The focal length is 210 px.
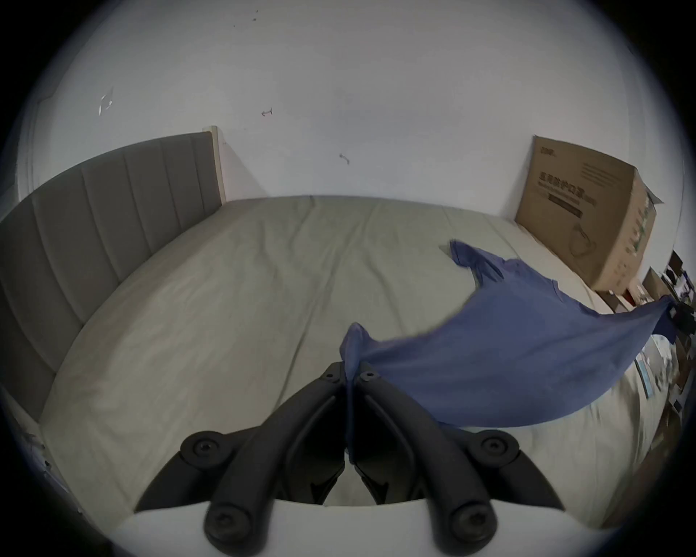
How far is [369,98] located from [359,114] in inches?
3.24

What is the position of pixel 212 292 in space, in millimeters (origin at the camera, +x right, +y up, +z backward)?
(-238, -23, -311)

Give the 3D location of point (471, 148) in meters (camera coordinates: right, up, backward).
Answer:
(0.535, 0.571, -0.677)

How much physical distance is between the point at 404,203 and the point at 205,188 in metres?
0.826

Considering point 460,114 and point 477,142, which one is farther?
point 477,142

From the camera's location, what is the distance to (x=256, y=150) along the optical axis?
28.43 inches

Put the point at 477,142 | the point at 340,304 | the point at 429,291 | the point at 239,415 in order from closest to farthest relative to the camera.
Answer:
the point at 239,415
the point at 340,304
the point at 429,291
the point at 477,142

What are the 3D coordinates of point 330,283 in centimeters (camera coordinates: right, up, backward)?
(-2.9, -0.7, -34.2)

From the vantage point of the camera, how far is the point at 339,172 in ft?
2.585

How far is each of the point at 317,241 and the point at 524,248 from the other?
69.0cm

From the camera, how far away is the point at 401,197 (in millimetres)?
837

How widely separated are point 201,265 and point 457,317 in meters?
0.504

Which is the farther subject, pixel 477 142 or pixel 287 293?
pixel 477 142

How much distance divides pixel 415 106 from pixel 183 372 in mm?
1024

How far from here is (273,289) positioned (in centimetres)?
32.3

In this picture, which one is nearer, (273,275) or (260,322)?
(260,322)

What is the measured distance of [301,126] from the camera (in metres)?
0.673

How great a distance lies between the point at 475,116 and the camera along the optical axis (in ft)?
1.922

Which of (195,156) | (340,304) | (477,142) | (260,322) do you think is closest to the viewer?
(260,322)

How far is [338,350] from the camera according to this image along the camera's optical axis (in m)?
0.237

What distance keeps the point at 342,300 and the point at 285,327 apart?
95 mm

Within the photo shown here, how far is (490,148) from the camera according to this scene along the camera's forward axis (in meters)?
0.658

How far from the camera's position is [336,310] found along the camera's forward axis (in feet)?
0.958
